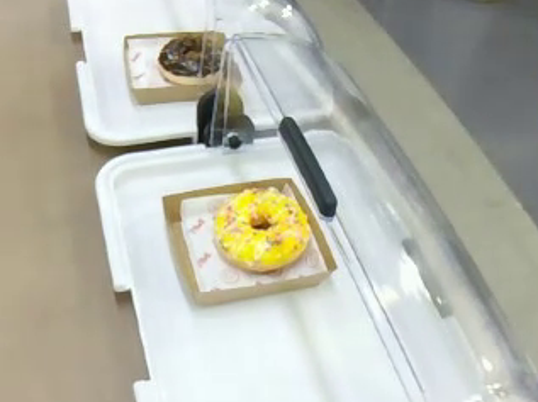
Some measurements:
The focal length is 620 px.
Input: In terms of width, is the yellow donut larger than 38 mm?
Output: Yes.
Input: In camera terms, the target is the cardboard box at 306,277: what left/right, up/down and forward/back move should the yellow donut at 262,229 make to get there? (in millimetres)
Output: right: 39, down: 47 and back: 34
